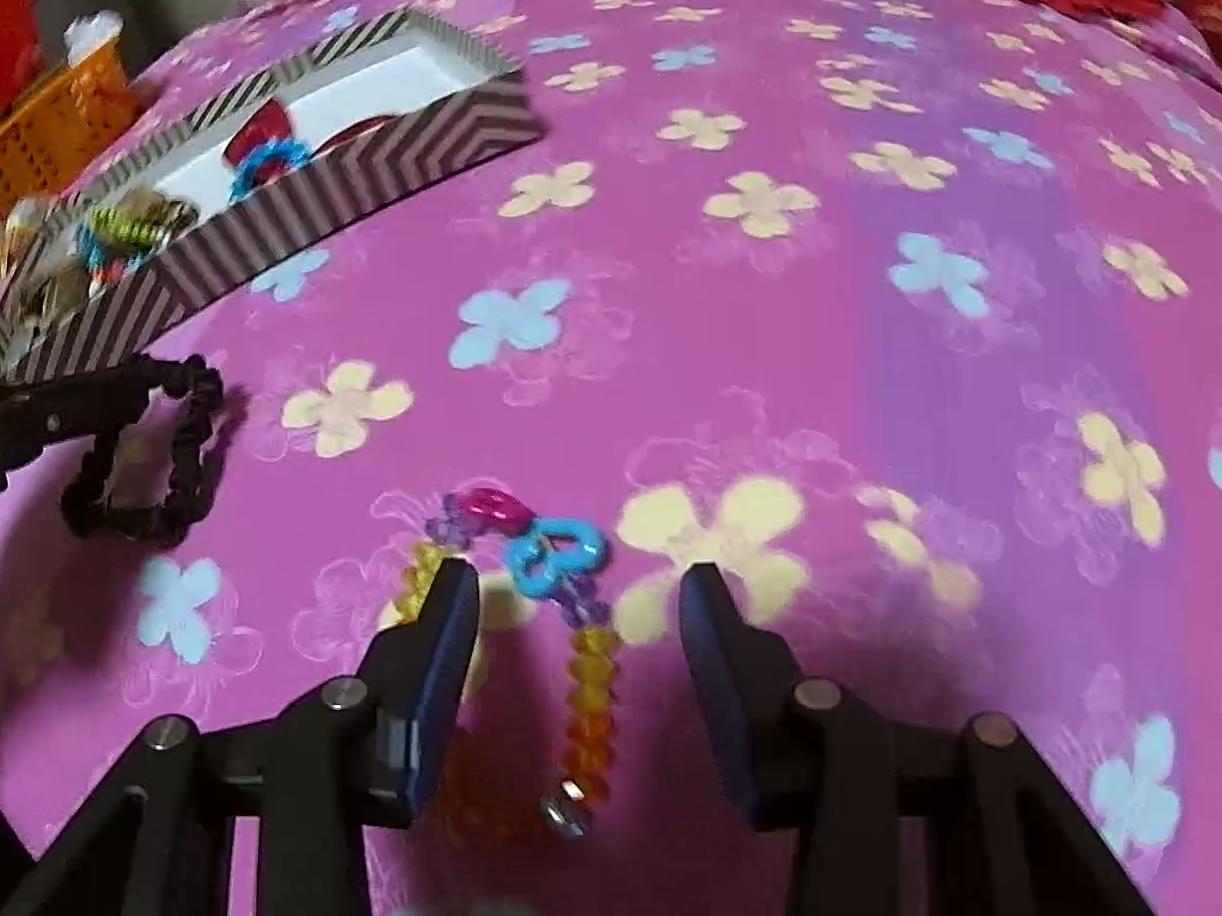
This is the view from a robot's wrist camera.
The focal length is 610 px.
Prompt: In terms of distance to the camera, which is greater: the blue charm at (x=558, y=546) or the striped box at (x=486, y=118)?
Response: the striped box

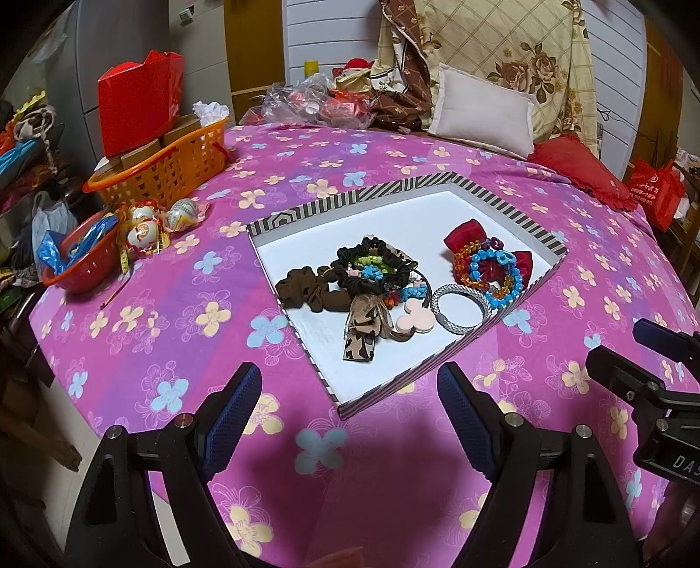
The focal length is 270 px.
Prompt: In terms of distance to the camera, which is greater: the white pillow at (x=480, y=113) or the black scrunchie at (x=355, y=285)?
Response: the white pillow

